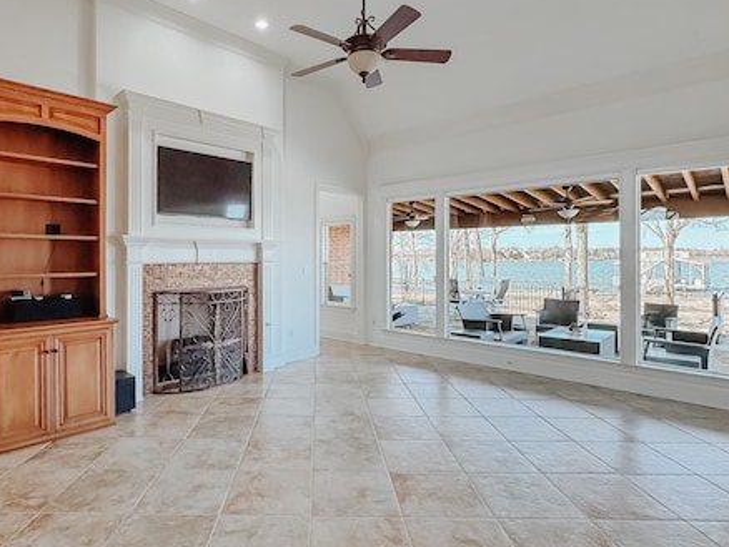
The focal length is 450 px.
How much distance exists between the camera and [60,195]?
3.85 meters

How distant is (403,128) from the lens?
7.03m

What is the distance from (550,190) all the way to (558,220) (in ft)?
1.40

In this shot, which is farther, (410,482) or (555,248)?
(555,248)

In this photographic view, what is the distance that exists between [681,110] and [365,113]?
389cm

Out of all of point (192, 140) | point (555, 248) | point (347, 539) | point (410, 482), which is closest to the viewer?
point (347, 539)

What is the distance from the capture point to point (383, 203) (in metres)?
7.46

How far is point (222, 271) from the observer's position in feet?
17.1

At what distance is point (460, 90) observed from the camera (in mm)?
6098

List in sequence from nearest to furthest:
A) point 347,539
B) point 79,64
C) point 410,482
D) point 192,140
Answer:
1. point 347,539
2. point 410,482
3. point 79,64
4. point 192,140

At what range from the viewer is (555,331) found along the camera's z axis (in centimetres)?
654

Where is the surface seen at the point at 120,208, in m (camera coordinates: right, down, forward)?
(-2.53, -0.67, 4.30)

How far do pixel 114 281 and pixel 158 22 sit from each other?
2857mm

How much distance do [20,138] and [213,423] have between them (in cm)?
307

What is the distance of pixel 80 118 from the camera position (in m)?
3.60

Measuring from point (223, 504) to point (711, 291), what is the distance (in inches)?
215

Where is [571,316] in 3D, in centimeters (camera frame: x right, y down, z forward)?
(272, 56, 650)

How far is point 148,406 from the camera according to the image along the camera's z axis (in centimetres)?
429

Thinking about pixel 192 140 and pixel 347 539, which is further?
pixel 192 140

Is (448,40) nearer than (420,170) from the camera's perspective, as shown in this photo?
Yes

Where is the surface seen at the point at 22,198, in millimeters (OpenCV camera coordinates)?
(-2926, -638, 3445)

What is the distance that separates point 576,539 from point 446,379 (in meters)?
3.12

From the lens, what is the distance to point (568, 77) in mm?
5490
